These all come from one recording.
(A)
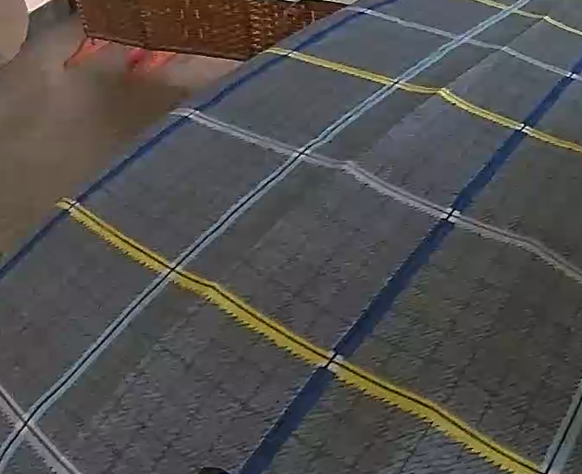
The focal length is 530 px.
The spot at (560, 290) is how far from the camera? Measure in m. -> 0.236
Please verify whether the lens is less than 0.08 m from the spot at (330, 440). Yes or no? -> No
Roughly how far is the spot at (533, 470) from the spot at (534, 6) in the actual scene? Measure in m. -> 0.500
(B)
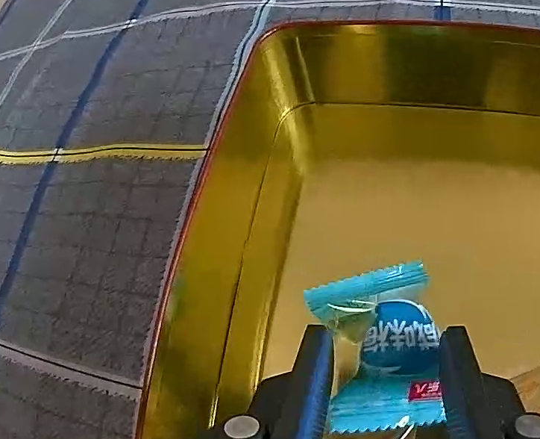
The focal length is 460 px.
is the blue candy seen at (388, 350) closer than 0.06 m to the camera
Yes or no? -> No
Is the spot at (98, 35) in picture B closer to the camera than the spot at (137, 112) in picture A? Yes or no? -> Yes
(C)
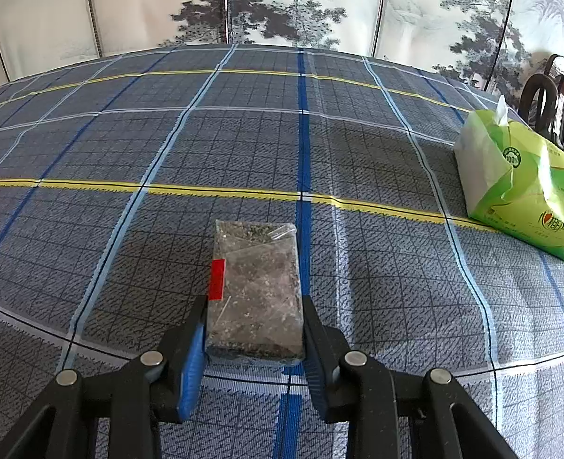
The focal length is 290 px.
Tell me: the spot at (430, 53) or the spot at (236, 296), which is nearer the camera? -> spot at (236, 296)
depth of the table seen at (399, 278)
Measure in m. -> 0.144
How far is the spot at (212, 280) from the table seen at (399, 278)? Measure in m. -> 0.097
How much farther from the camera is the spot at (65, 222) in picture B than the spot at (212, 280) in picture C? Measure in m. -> 0.112
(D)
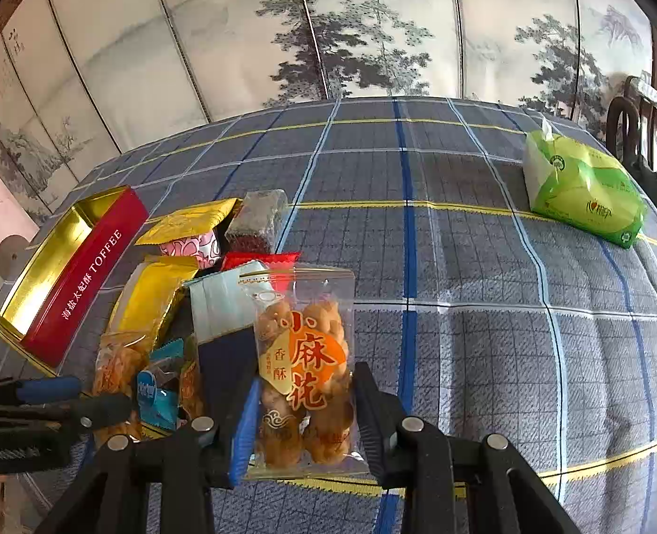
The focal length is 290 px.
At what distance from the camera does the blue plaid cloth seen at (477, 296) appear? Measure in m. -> 0.175
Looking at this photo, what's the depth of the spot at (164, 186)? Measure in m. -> 0.374
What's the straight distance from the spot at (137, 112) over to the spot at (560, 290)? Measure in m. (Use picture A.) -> 1.646
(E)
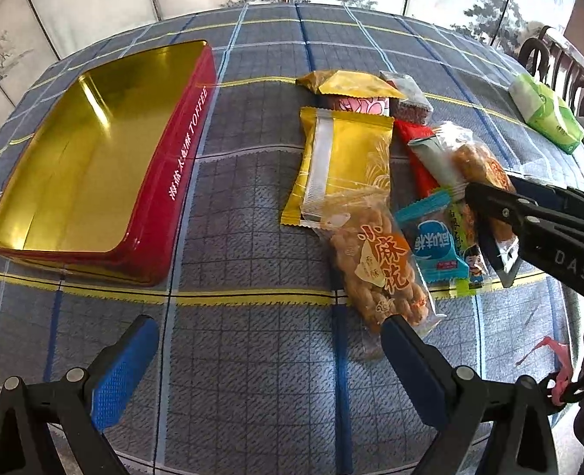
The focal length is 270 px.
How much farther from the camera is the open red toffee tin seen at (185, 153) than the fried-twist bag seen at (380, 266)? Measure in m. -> 0.039
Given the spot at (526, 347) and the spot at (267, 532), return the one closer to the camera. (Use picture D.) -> spot at (267, 532)
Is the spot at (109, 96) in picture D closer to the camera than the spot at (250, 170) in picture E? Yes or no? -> No
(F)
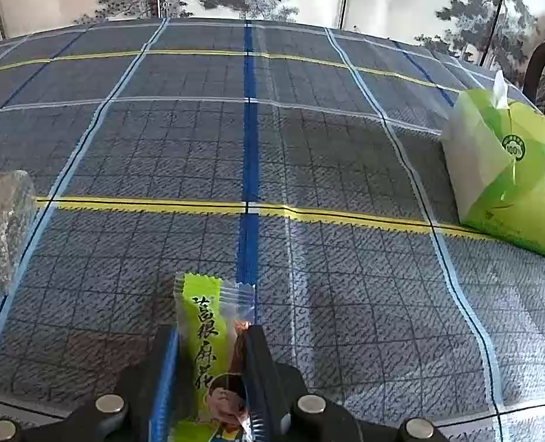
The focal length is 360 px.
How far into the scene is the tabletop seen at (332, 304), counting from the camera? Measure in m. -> 0.144
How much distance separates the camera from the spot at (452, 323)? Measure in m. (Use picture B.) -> 0.149
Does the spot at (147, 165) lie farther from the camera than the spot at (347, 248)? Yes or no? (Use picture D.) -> Yes
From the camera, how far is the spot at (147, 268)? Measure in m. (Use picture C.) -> 0.136
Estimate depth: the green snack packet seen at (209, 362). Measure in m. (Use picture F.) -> 0.105
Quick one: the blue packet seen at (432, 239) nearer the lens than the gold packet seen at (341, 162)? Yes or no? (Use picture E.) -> Yes
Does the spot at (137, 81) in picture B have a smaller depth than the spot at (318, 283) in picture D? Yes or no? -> No
